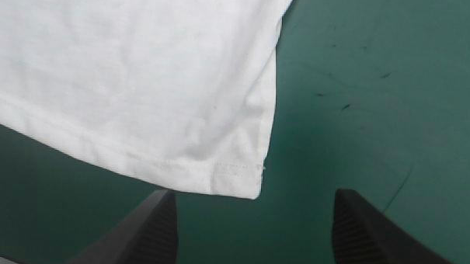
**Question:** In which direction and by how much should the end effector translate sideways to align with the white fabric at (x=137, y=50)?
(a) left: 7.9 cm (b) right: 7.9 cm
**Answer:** (a) left: 7.9 cm

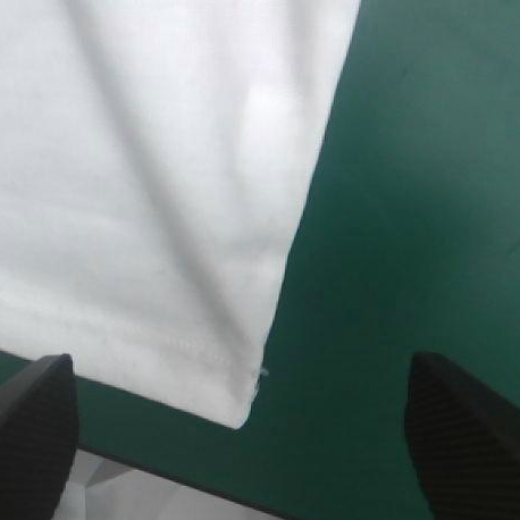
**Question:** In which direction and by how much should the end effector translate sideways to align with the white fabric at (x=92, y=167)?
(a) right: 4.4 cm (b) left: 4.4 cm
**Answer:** (b) left: 4.4 cm

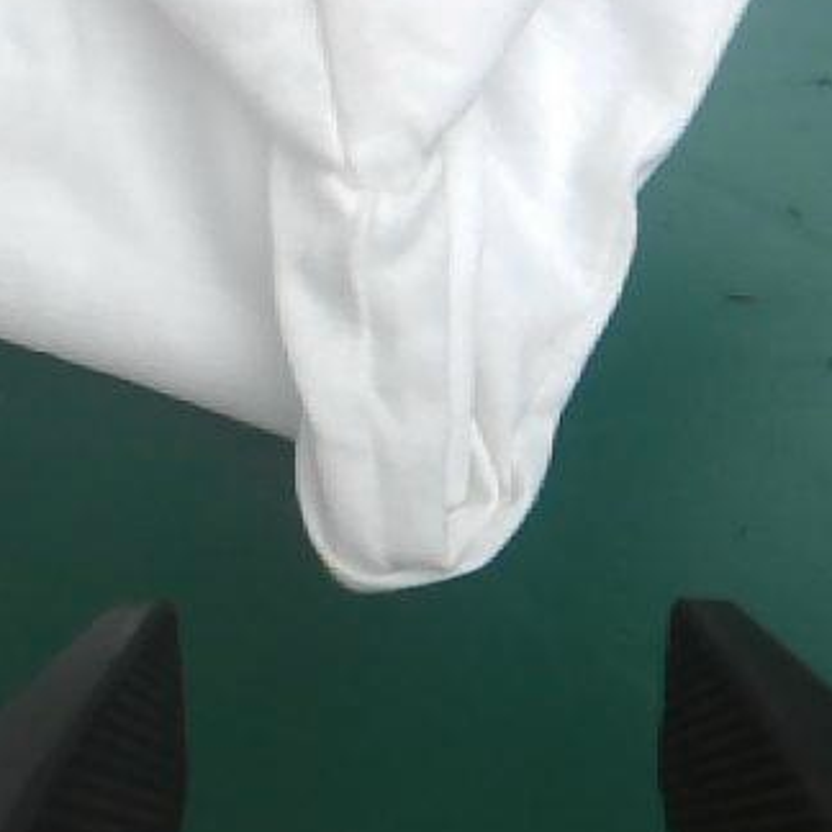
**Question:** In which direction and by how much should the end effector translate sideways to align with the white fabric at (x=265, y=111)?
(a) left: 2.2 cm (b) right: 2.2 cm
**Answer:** (a) left: 2.2 cm

